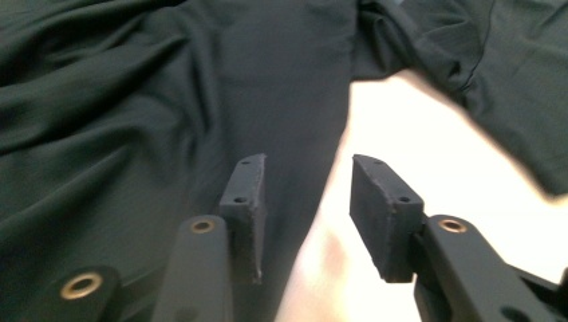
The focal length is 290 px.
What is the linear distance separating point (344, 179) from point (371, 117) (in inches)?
1.99

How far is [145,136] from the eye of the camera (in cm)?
14.0

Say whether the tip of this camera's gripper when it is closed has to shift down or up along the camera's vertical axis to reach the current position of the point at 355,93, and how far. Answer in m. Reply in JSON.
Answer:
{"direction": "up", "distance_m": 0.047}

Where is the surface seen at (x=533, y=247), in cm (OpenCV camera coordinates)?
(12.1, 4.2, 14.0)

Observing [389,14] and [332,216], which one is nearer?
[332,216]

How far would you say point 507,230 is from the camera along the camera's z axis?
14.2 cm

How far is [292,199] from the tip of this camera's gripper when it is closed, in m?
0.015

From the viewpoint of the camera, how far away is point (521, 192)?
0.494 feet

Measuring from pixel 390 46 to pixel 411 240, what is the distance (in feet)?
0.468

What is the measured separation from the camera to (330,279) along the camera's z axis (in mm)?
130

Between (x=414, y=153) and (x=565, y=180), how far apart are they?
7.4 cm

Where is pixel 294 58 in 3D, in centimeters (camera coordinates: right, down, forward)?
(0.6, -6.0, 17.2)

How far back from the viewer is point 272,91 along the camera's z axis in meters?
0.161

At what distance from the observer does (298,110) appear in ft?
0.507

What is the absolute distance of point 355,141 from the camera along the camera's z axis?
0.161 meters

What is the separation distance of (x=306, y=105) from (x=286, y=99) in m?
0.011

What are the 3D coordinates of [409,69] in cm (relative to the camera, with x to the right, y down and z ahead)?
(7.9, -5.7, 18.1)

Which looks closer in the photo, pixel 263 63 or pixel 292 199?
pixel 292 199

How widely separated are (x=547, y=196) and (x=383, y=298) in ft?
0.344

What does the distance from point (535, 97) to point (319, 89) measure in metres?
0.132

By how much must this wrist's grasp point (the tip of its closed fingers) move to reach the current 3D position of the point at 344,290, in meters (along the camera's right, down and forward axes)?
(0.018, 0.051, 0.016)

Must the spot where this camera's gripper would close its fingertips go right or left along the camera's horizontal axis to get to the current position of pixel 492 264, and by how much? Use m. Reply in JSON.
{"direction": "right", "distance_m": 0.031}

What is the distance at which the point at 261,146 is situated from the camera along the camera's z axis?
0.462 feet

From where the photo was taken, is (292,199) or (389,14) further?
(389,14)

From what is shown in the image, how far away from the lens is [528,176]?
0.506 ft
